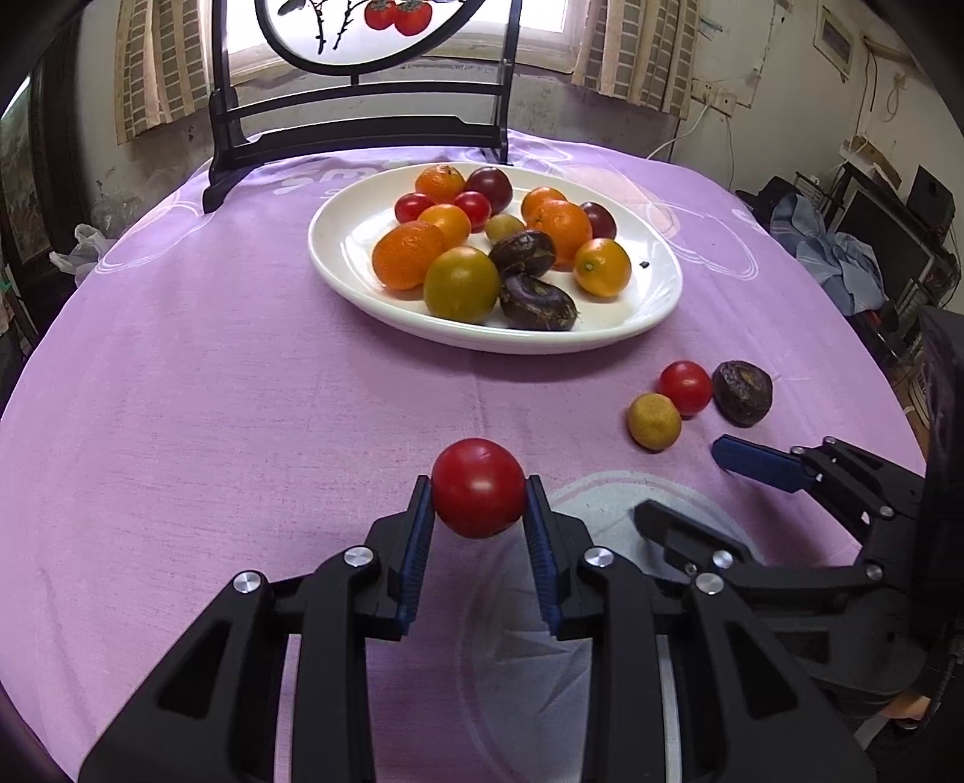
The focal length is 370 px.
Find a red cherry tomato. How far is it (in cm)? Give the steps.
Location: (476, 479)
Endpoints: (478, 438), (478, 538)
Size in pixels = 538 - 438 = 100 px
Real size ≈ 3.1 cm
Distance = focal length * real size / size in pixels = 370 * 3.1 / 100 = 11.5 cm
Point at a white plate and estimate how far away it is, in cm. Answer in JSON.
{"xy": [356, 218], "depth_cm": 24.6}
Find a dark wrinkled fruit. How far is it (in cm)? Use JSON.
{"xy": [741, 387], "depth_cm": 17.4}
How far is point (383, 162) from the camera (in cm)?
36.0
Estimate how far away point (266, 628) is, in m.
0.06
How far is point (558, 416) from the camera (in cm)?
17.3
